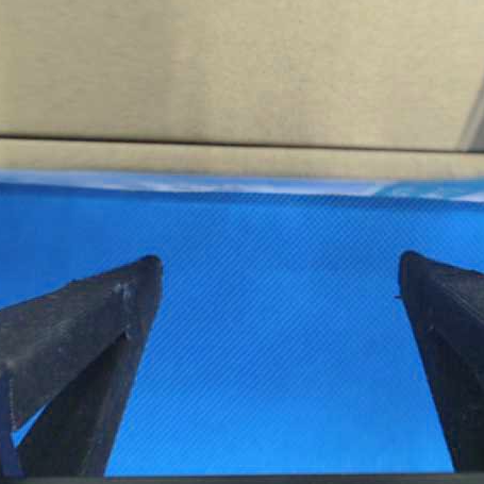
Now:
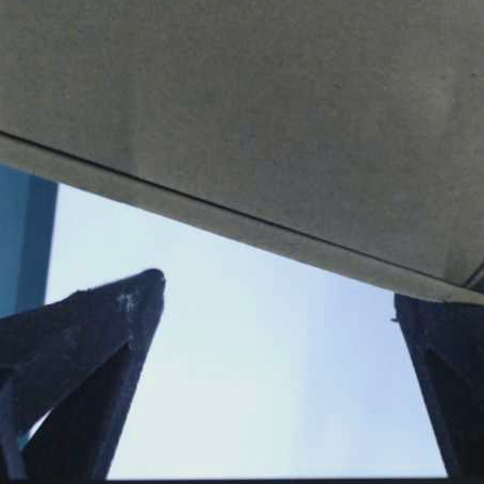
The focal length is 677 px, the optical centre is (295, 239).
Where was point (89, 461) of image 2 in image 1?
on the gripper
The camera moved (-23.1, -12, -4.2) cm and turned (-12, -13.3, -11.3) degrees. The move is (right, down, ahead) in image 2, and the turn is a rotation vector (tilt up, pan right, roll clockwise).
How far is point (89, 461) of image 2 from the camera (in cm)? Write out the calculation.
Match in image 1: it moves with the camera, so can't triangulate
Depth ≈ 11.5 cm
